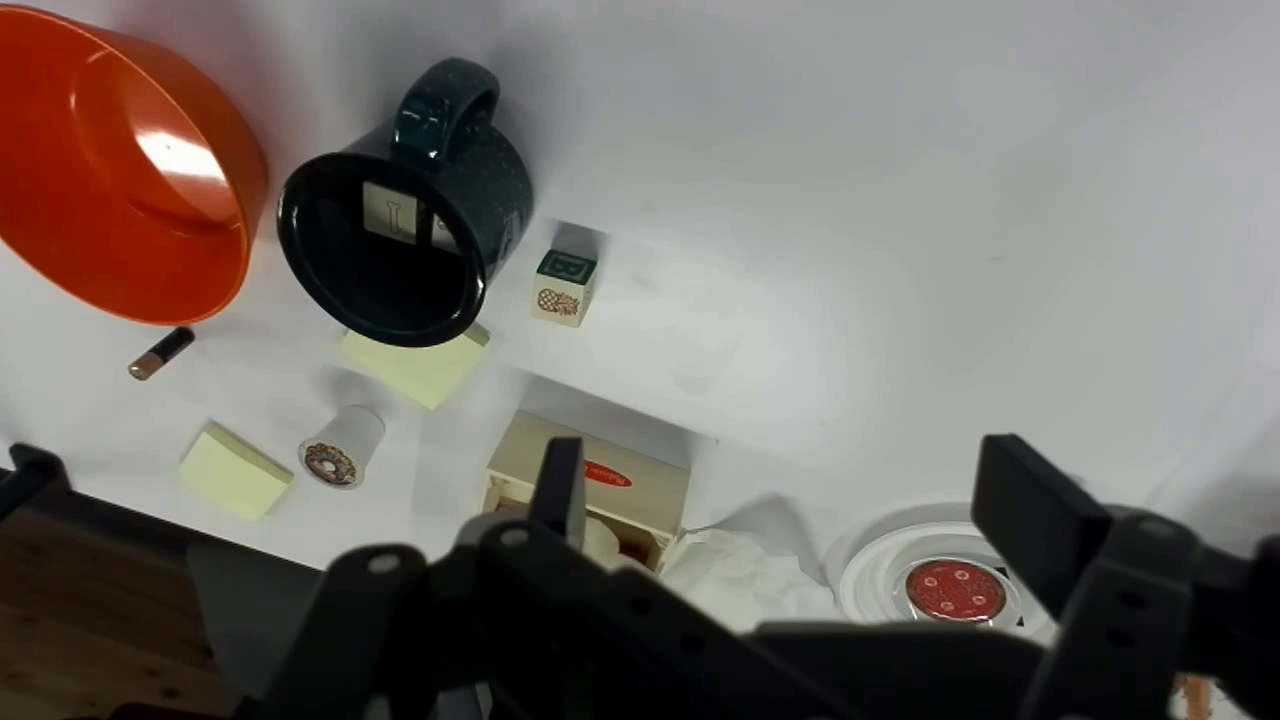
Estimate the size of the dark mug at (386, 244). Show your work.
Real size ~ 13.0 cm
Endpoints: (314, 299), (514, 148)
Apparent size = sqrt((514 - 314)**2 + (299 - 148)**2) = 251 px
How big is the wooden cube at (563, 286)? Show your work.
Real size ~ 4.0 cm
Endpoints: (554, 321), (572, 255)
Apparent size = sqrt((572 - 554)**2 + (321 - 255)**2) = 68 px
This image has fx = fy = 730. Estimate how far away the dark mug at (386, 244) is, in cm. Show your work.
Depth = focal length * real size / apparent size = 730 * 13.0 / 251 = 37.8 cm
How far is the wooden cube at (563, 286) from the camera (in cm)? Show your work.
Depth = focal length * real size / apparent size = 730 * 4.0 / 68 = 42.9 cm
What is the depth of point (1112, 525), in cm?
11.0
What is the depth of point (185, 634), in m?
2.209
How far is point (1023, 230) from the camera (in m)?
0.375
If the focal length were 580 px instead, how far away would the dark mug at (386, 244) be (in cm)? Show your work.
Depth = focal length * real size / apparent size = 580 * 13.0 / 251 = 30.0 cm
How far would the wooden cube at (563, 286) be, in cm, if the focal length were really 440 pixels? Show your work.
Depth = focal length * real size / apparent size = 440 * 4.0 / 68 = 25.9 cm
